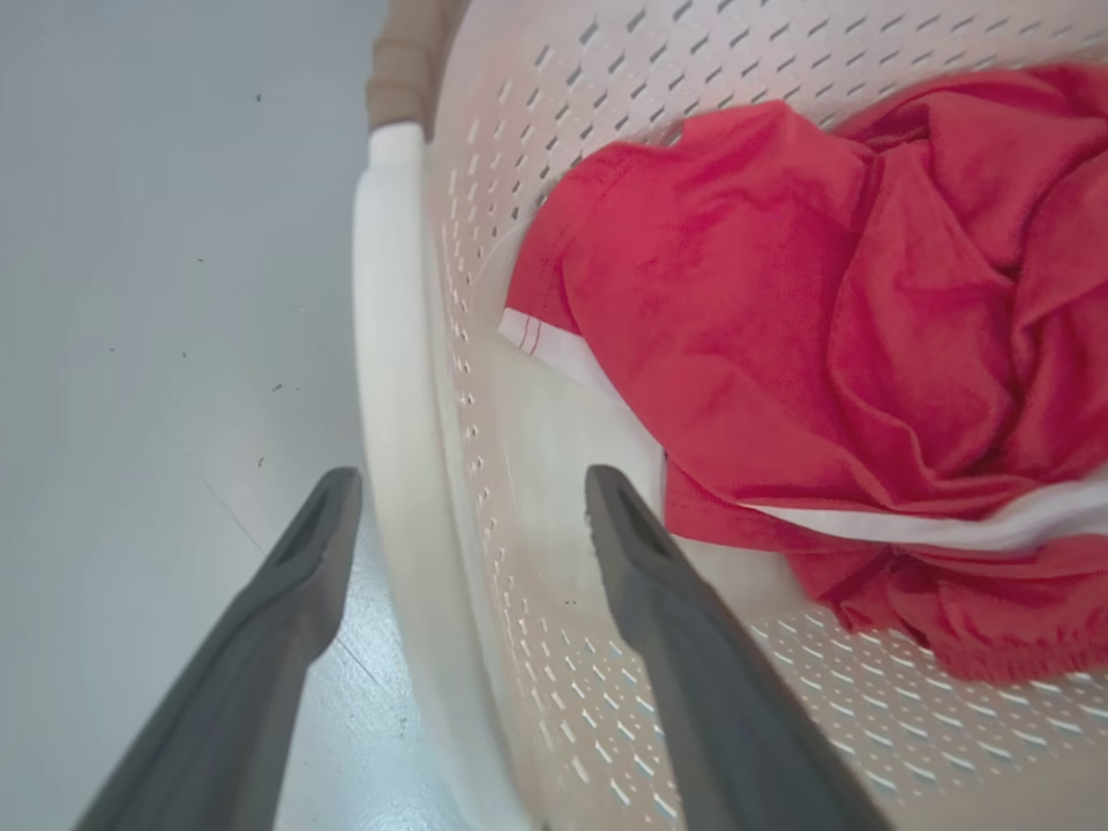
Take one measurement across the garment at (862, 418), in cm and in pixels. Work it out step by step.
Real size ≈ 18.9 cm
Edge pixels: (862, 112), (862, 627)
Size in the image = 627 − 112 = 515 px
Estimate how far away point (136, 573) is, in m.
0.224
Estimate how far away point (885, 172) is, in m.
0.183
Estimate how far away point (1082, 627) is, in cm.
15.5
